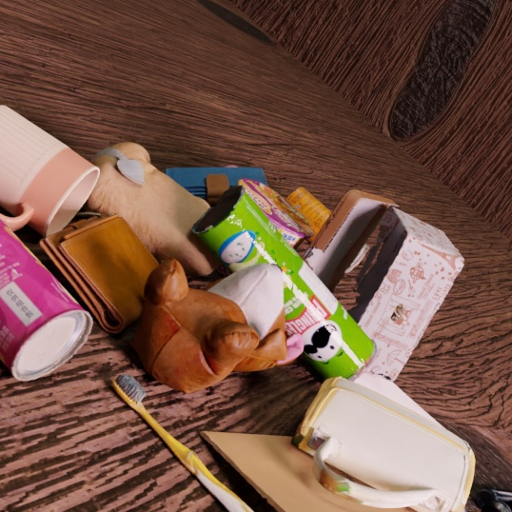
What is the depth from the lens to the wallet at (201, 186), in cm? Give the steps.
Edge pixels: (169, 176), (265, 175)
True span parallel to the image plane ≈ 12.4 cm
Span in pixels = sqrt((265 - 169)^2 + (176 - 175)^2) = 96 px
Focal length ≈ 870 px
Distance from the camera = focal length * true span / span in pixels = 870 * 12.4 / 96 = 112.4 cm
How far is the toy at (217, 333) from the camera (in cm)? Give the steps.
Edge pixels: (132, 344), (303, 345)
True span parallel to the image plane ≈ 15.7 cm
Span in pixels = sqrt((303 - 132)^2 + (345 - 344)^2) = 171 px
Distance from the camera = focal length * true span / span in pixels = 870 * 15.7 / 171 = 79.9 cm
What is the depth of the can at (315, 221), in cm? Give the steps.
Edge pixels: (290, 193), (357, 265)
True span parallel to the image plane ≈ 15.3 cm
Span in pixels = sqrt((357 - 290)^2 + (265 - 193)^2) = 98 px
Distance from the camera = focal length * true span / span in pixels = 870 * 15.3 / 98 = 135.8 cm
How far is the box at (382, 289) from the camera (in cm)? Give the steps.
Edge pixels: (446, 235), (364, 370)
True span parallel to the image plane ≈ 18.8 cm
Span in pixels = sqrt((446 - 364)^2 + (370 - 235)^2) = 158 px
Distance from the camera = focal length * true span / span in pixels = 870 * 18.8 / 158 = 103.5 cm
